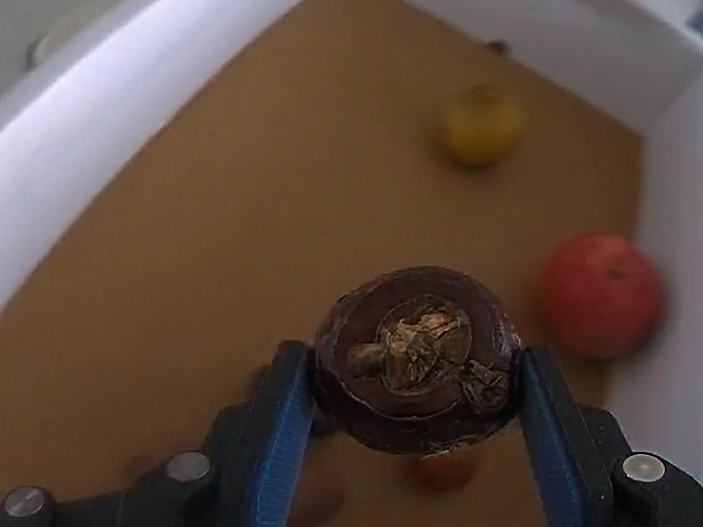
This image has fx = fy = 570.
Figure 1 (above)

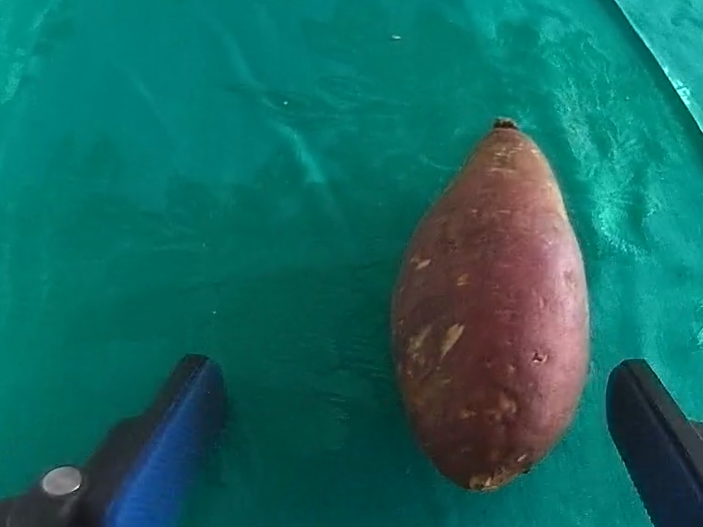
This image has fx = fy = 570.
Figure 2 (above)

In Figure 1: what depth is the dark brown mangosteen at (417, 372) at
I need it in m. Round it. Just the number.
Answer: 0.11
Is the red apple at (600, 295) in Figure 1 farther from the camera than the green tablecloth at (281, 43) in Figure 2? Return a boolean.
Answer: true
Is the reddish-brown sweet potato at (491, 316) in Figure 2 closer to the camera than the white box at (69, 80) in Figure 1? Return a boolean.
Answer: true
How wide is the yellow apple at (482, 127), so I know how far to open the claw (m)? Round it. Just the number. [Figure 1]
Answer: 0.06
